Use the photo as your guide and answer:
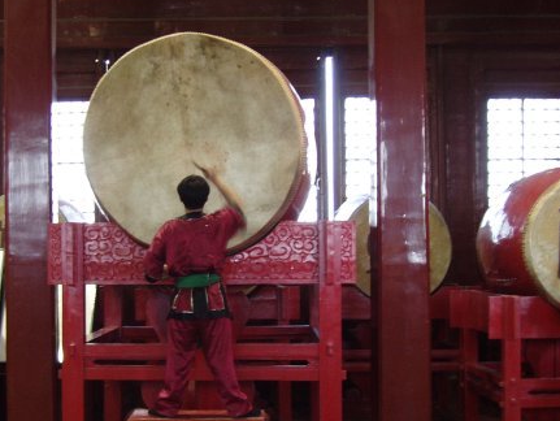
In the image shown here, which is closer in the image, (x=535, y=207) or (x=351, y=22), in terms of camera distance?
(x=535, y=207)

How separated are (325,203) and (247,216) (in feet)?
13.4

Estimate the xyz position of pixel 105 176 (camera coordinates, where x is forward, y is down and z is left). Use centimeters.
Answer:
(500, -18, 90)

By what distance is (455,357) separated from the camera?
715 centimetres

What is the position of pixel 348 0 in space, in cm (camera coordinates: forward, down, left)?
(884, -185, -60)

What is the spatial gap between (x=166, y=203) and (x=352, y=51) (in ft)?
14.3

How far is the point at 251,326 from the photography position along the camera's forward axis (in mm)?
6248

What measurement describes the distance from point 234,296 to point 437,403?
9.26ft

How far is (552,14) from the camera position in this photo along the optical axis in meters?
8.98

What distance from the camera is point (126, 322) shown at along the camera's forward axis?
688 cm

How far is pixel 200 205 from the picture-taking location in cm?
469

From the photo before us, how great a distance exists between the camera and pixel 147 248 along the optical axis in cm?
490

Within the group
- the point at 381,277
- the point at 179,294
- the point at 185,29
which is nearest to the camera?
the point at 179,294

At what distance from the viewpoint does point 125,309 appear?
272 inches

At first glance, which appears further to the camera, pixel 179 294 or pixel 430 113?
pixel 430 113

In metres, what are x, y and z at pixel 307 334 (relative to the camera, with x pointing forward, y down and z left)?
(6.13, 0.78, -0.17)

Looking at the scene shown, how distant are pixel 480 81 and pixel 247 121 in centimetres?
453

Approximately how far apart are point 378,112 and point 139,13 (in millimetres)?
3816

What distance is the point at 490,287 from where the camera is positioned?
6.06 meters

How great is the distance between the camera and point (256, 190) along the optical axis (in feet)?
16.0

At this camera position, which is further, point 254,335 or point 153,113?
point 254,335

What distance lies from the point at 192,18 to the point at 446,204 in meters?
2.79

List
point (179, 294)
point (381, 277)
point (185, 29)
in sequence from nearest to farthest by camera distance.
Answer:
point (179, 294), point (381, 277), point (185, 29)
